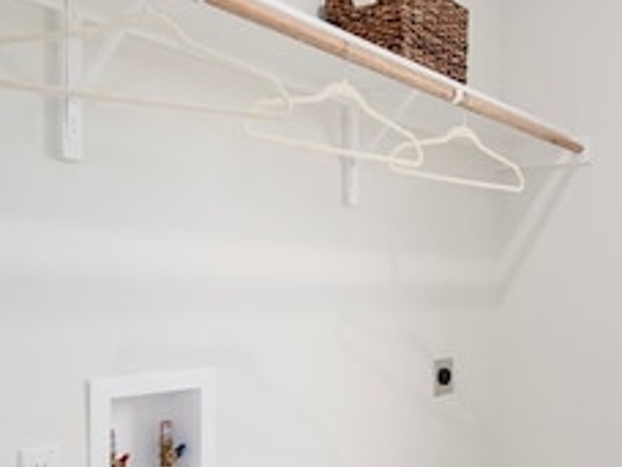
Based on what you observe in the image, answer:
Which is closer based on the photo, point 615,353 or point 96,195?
point 96,195

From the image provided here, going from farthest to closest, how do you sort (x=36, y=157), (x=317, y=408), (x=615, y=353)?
1. (x=615, y=353)
2. (x=317, y=408)
3. (x=36, y=157)

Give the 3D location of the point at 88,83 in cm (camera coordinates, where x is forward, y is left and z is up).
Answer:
(176, 40, 28)

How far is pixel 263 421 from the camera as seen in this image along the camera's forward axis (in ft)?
6.83

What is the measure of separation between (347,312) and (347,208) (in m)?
0.29

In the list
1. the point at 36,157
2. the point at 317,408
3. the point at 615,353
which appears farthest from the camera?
the point at 615,353

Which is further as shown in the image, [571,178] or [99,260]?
[571,178]

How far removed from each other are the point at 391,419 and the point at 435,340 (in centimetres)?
34

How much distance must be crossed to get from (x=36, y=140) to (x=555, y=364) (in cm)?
188

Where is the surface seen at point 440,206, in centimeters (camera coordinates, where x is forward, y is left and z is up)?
(274, -45, 9)

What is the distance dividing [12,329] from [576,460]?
1.94 meters

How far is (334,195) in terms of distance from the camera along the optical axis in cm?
233

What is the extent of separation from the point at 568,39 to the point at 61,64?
1844 millimetres

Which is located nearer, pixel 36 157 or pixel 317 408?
pixel 36 157

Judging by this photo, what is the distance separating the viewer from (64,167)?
5.71 ft

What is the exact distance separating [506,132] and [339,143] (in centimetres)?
63

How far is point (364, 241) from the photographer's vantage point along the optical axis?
242 cm

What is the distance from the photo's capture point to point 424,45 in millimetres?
2223

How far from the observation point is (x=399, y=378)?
2533 millimetres

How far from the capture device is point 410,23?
2180 mm

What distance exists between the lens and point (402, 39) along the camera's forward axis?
2165 mm

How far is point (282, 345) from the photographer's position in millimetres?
2148

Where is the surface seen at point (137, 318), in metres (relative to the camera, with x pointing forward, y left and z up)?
(1.83, 0.34, -0.18)
